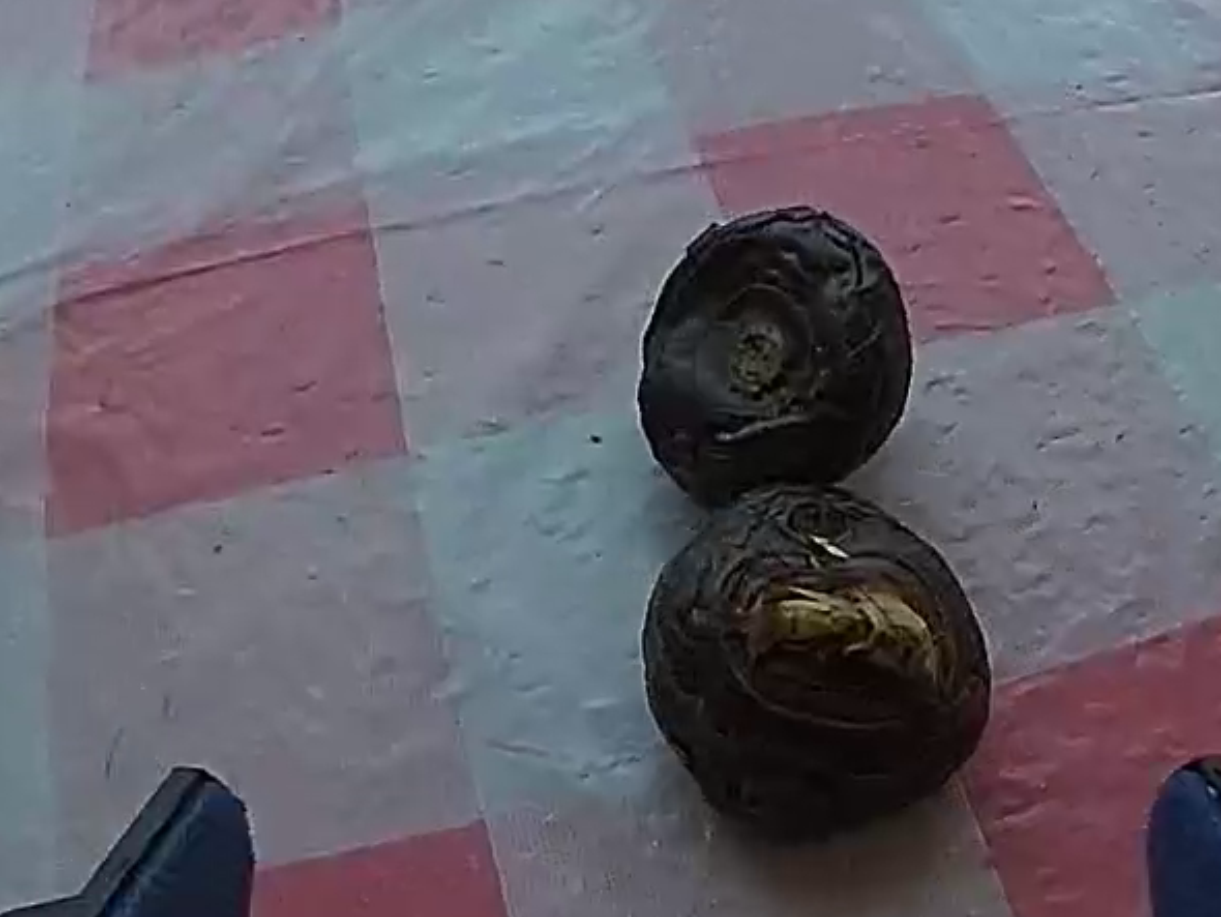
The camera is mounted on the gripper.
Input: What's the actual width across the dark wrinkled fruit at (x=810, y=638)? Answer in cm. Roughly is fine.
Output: ~4cm.
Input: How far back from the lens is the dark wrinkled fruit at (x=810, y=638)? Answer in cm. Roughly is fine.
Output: ~14cm.
